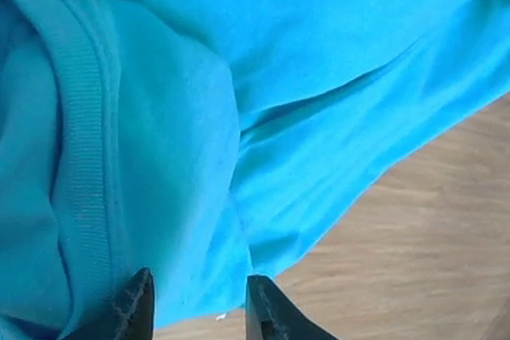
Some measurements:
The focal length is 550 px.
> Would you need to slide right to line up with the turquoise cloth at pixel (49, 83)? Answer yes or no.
No.
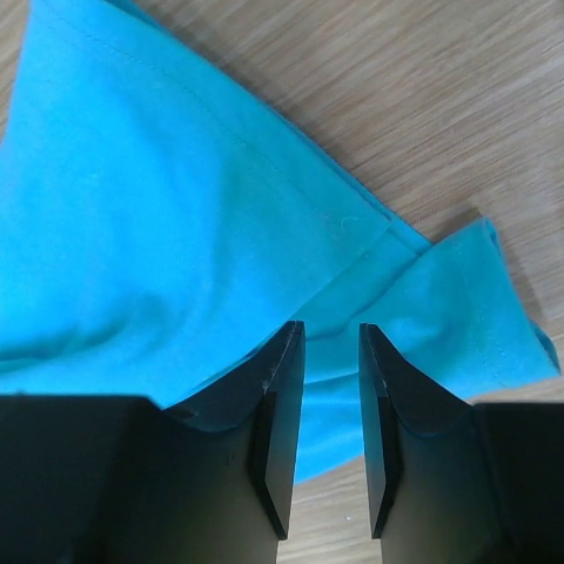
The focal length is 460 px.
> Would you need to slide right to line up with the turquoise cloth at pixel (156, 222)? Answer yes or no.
No.
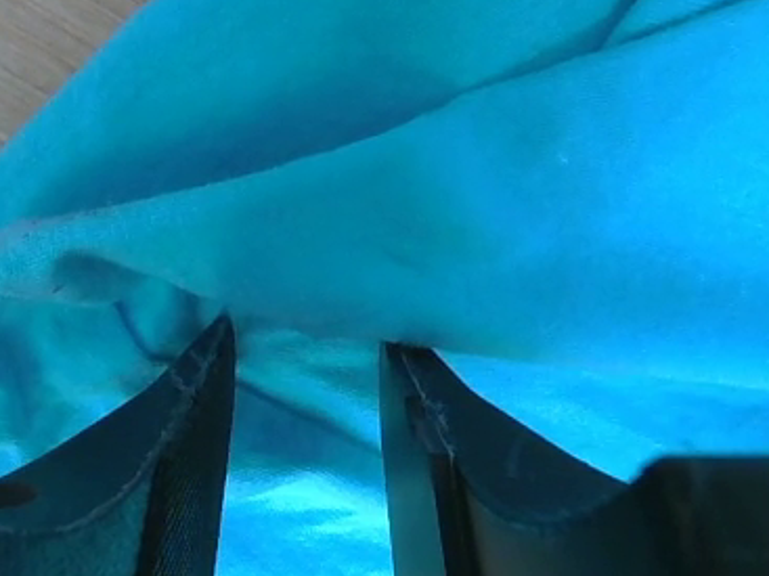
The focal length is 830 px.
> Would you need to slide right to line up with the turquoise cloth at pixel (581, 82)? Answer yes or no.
Yes.
